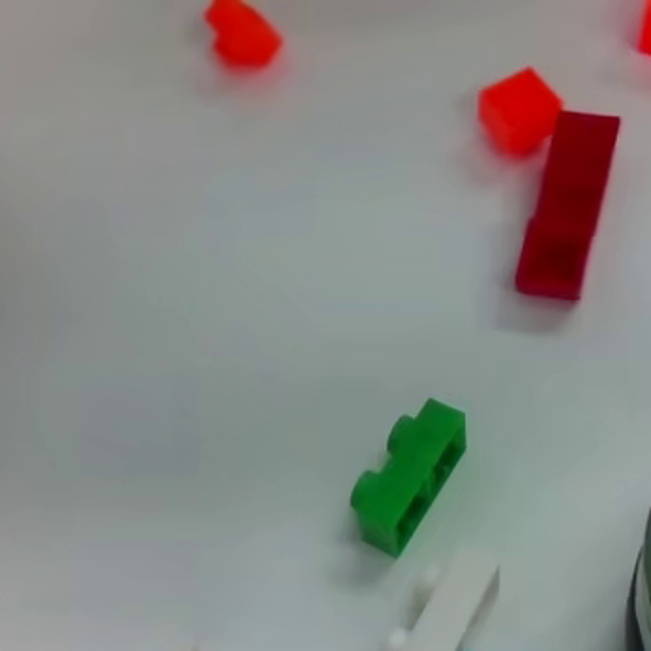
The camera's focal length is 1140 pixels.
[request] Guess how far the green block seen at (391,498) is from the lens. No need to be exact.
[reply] 24 centimeters
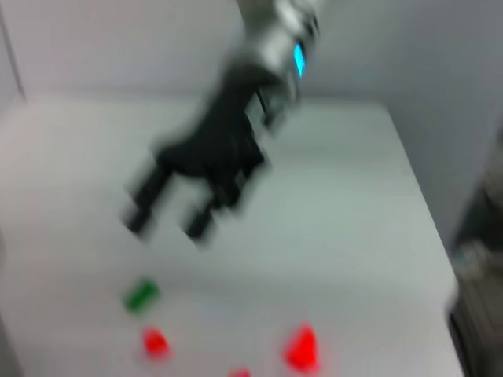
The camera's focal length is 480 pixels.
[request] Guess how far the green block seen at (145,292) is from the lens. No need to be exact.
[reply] 47 centimeters
